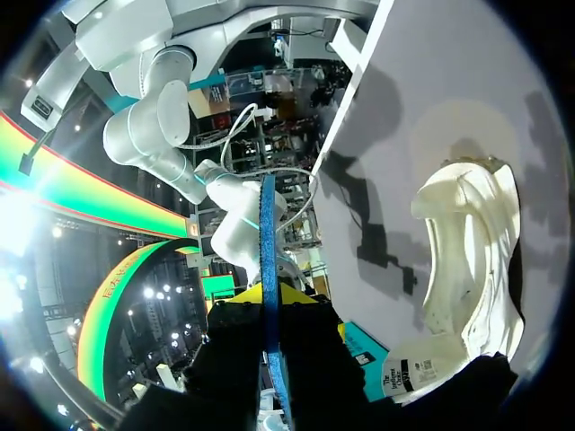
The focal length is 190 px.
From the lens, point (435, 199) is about 10.6 cm away.
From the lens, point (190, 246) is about 577.2 cm away.
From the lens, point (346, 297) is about 63.3 cm away.
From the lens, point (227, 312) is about 8.1 cm away.
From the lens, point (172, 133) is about 28.3 cm away.
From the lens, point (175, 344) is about 449.8 cm away.
